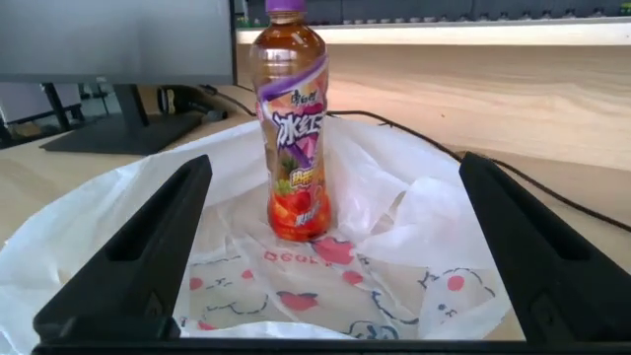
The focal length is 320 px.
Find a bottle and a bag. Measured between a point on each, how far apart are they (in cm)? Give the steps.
Bottle: at (292, 128), depth ≈ 26.2 cm
Bag: at (395, 246), depth ≈ 28.0 cm
Offset across the image ≈ 13.3 cm
Depth offset = 28.0 − 26.2 = 1.8 cm
Distance = √(offset across the image² + depth offset²) = √(13.3² + 1.8²) = 13.4 cm
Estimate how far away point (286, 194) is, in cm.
29.6
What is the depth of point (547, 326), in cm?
7.4
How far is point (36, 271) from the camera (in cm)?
21.4
